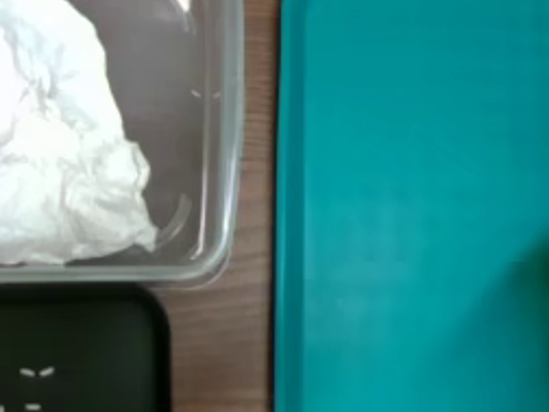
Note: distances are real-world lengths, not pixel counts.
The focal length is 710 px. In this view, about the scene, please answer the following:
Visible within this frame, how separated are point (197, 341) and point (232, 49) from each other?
0.16 metres

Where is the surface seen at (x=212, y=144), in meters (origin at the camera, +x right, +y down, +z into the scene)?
(-0.032, -0.032, 0.388)

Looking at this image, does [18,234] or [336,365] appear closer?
[18,234]

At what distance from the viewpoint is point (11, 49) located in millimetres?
365

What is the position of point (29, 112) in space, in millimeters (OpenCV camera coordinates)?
(-119, -46, 363)

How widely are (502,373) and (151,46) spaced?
0.888 feet

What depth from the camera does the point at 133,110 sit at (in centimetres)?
39.4

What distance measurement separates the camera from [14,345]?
374mm

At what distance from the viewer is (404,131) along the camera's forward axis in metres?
0.41

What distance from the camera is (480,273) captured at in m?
0.40

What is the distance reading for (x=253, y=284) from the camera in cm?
39.2

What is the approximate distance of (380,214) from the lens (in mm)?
402

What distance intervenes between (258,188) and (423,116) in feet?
0.35

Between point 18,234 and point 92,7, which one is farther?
point 92,7

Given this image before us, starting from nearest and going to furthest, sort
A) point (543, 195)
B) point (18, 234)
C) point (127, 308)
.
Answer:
1. point (18, 234)
2. point (127, 308)
3. point (543, 195)

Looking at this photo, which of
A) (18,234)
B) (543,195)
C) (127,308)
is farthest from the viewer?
(543,195)

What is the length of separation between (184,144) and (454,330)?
0.18m

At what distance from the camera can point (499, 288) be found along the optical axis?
403 mm

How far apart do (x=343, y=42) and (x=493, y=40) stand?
0.09 m

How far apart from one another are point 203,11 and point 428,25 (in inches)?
5.16

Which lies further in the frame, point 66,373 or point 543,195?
point 543,195

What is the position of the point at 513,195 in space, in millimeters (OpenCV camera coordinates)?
(142, -7, 411)

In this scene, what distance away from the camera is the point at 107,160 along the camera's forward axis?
0.37 m
